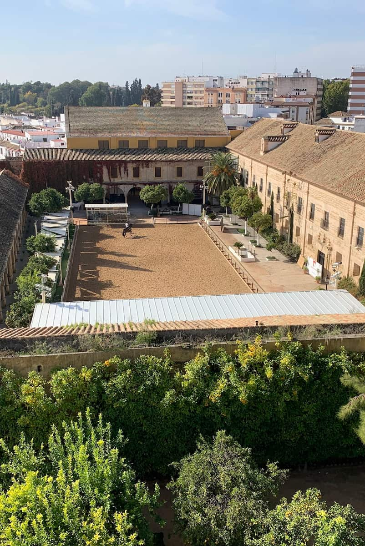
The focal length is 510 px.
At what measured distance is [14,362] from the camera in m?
15.2

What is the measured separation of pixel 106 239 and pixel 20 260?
9252 millimetres

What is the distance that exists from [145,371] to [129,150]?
43802 millimetres

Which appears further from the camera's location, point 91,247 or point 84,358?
point 91,247

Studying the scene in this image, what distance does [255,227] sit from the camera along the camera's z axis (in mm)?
41312

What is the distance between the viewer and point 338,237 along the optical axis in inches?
1235

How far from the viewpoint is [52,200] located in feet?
152

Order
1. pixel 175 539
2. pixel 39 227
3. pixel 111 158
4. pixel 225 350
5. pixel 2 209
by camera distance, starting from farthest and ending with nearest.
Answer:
pixel 111 158, pixel 39 227, pixel 2 209, pixel 225 350, pixel 175 539

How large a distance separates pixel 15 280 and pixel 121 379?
62.9ft

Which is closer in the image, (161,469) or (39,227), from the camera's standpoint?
(161,469)

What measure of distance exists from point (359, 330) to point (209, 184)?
116 ft

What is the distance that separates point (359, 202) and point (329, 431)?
1585 centimetres

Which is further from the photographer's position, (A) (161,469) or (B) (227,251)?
(B) (227,251)

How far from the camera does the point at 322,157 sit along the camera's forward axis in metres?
36.8

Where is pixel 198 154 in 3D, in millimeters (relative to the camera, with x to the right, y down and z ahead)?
(1769, -12979, 56344)

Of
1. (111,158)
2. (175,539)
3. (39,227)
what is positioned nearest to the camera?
(175,539)

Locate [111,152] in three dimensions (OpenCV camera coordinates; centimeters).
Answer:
(-764, -1291, 5519)

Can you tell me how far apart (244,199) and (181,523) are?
3464 centimetres

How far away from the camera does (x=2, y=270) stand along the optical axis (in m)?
27.4

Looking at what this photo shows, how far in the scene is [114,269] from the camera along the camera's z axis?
35531mm

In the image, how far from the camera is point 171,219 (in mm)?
50938

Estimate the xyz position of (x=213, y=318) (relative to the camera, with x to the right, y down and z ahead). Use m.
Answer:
(1.17, 1.73, 19.62)

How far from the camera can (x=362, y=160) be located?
3194 cm
